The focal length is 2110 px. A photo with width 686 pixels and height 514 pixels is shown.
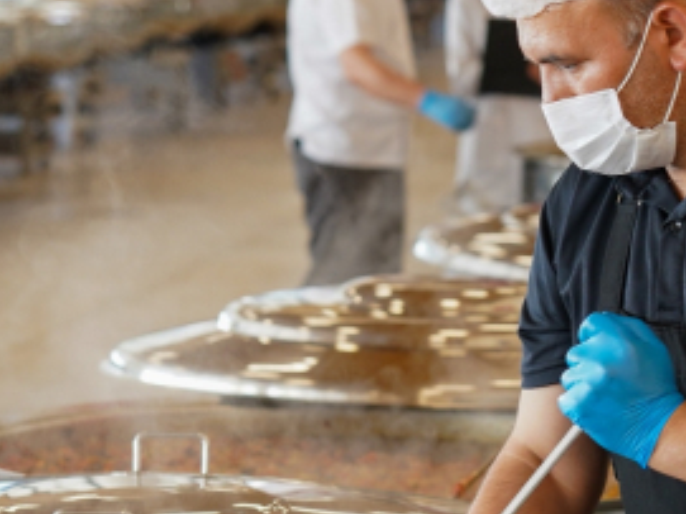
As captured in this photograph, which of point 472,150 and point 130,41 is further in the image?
point 130,41

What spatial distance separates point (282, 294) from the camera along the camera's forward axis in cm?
383

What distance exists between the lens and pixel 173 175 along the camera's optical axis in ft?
39.9

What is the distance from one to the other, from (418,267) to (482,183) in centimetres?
170

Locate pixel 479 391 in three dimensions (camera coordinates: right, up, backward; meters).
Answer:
(0.20, -0.19, -3.07)

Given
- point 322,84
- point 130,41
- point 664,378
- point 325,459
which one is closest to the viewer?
point 664,378

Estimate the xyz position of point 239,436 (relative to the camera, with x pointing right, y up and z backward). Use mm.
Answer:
(-165, -286, -3355)

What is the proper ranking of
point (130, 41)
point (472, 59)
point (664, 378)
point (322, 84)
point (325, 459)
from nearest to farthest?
point (664, 378), point (325, 459), point (322, 84), point (472, 59), point (130, 41)

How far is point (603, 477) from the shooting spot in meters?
2.10

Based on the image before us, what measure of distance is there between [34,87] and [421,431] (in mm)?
8822

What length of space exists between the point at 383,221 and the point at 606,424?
4546 mm

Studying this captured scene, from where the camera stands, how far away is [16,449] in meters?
3.22

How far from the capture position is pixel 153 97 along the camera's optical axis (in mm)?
15189

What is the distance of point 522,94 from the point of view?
702 cm

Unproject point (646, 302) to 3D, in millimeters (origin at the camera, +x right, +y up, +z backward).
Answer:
(273, -42, -1930)

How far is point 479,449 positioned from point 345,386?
0.87 feet

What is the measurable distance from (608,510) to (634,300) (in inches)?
29.2

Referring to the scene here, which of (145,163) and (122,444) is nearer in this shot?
(122,444)

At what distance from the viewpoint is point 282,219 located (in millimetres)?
10447

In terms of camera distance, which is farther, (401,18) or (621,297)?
(401,18)

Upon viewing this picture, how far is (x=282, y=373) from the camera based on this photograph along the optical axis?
316cm

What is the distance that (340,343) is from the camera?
10.9ft

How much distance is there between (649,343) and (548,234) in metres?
0.25
